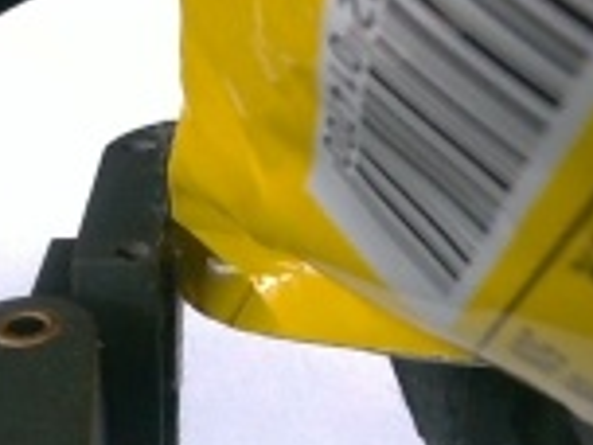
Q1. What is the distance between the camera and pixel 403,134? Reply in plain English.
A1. About 6.2 cm from the camera.

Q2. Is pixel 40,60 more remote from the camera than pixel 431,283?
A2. yes

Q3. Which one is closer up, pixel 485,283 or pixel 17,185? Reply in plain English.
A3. Pixel 485,283 is nearer the lens.

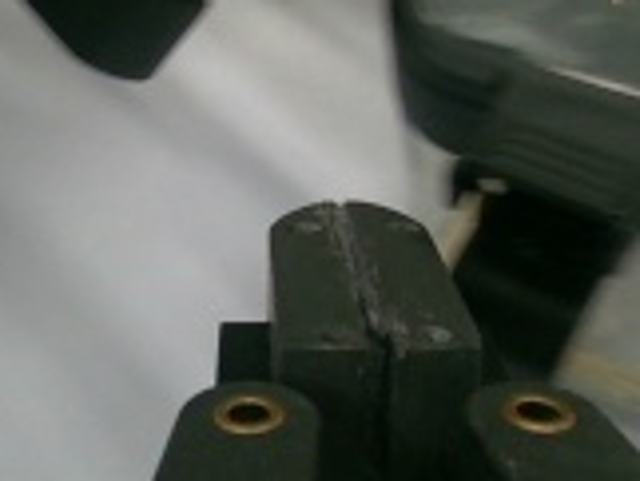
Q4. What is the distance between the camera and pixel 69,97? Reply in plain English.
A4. About 24.7 cm from the camera.

